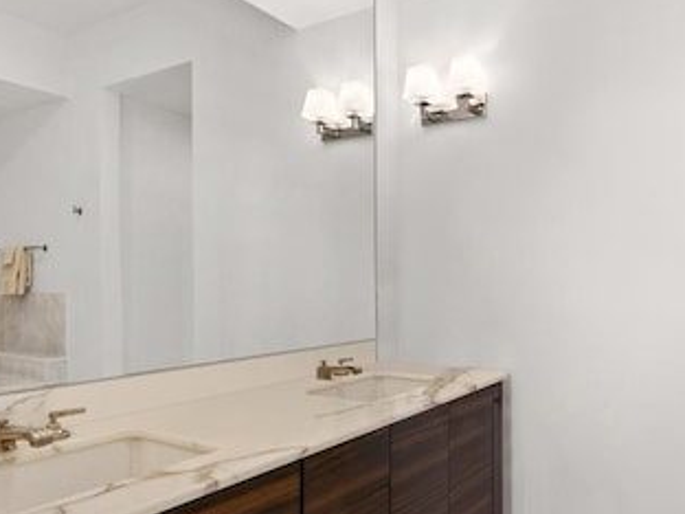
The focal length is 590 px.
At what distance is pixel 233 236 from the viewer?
1.97 m

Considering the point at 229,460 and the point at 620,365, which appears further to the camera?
the point at 620,365

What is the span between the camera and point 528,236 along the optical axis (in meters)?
2.26

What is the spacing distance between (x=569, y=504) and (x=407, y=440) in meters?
0.96

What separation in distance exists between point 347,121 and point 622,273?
3.95 ft

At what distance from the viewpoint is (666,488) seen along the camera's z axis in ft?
6.25

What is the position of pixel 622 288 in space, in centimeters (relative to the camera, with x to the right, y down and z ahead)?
(101, 12, 204)

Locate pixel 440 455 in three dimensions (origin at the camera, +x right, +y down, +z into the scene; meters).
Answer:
(0.30, 0.61, 1.73)

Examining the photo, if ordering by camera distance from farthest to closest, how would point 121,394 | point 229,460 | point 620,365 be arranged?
point 620,365
point 121,394
point 229,460

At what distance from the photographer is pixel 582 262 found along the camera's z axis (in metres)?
2.13

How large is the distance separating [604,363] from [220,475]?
5.10 ft

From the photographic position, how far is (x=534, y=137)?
89.5 inches

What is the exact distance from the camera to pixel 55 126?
1.48 metres

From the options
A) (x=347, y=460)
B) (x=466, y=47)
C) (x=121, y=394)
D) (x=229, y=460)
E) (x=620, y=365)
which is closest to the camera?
(x=229, y=460)

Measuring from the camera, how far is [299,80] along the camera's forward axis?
227cm

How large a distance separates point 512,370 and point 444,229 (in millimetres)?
646

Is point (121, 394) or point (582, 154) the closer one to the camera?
point (121, 394)

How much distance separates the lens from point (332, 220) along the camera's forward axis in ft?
7.78

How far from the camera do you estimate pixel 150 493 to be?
96 cm

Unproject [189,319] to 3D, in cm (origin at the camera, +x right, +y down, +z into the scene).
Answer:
(-44, 20, 179)

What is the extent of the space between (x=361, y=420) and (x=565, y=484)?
3.70 feet

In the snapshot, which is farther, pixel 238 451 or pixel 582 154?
pixel 582 154

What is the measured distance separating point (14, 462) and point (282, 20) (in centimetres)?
165
